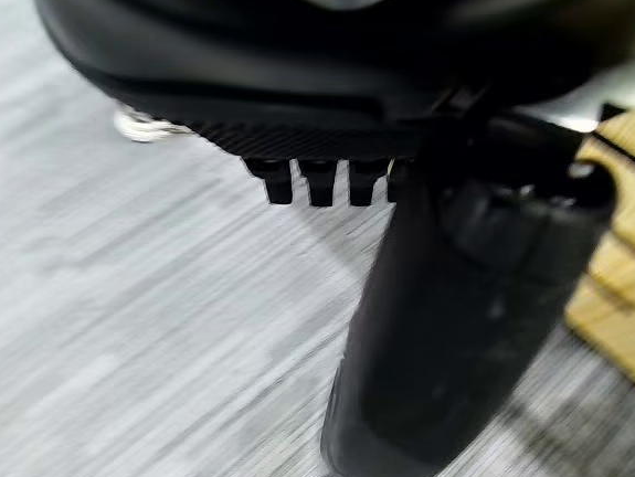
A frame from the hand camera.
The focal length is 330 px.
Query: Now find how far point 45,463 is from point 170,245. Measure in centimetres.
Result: About 43.3 cm.
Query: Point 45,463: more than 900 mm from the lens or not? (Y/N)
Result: N
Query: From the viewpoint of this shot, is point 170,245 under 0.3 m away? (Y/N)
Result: N
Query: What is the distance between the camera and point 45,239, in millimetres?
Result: That's 817 mm.
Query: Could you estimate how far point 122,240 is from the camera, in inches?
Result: The camera is 31.1 in from point 122,240.
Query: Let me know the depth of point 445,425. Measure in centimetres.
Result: I'd estimate 6.1 cm.
